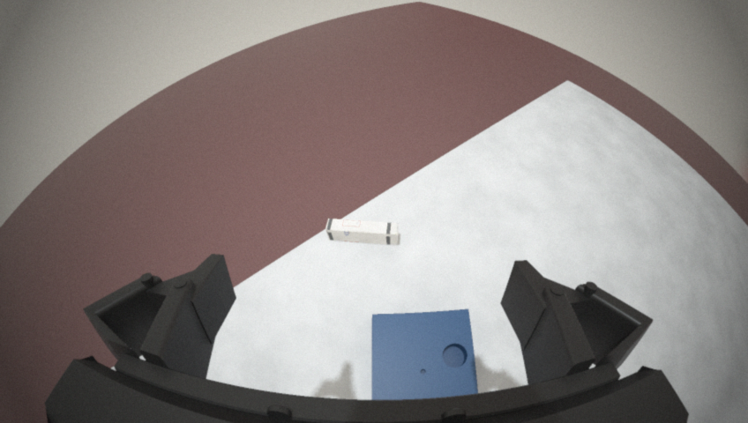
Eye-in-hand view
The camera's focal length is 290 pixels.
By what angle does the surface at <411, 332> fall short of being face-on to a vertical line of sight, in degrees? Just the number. 0
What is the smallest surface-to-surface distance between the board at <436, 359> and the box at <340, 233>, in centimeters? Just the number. 8.2
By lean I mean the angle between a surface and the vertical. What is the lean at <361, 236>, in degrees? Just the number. 1
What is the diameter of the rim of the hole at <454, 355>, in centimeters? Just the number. 2.2
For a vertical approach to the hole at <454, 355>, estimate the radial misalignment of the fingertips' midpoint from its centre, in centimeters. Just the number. 6.1
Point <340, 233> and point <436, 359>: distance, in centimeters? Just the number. 16.1
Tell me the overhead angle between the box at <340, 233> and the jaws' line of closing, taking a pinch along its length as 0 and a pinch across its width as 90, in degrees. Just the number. 7
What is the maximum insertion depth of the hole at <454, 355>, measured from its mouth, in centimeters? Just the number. 1.3
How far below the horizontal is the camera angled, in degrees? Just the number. 52
